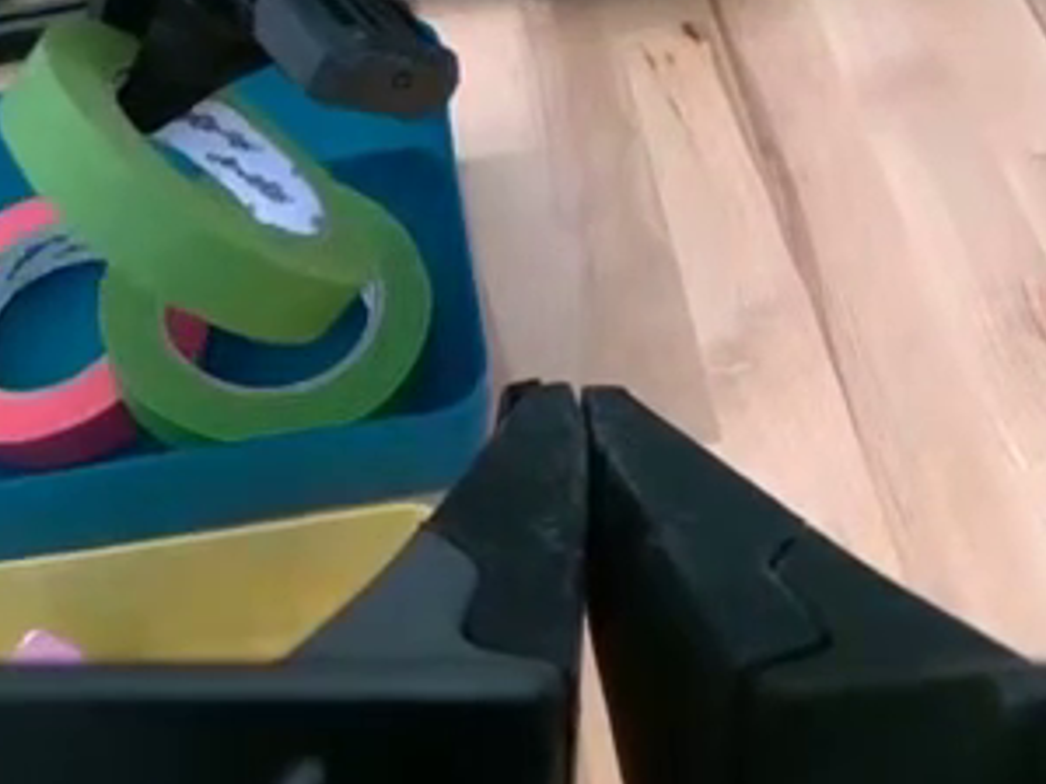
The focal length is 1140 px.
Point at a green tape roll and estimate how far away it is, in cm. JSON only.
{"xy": [229, 239], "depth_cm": 31.4}
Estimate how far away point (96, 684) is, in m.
0.036
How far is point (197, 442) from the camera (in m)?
0.389
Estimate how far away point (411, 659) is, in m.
0.059
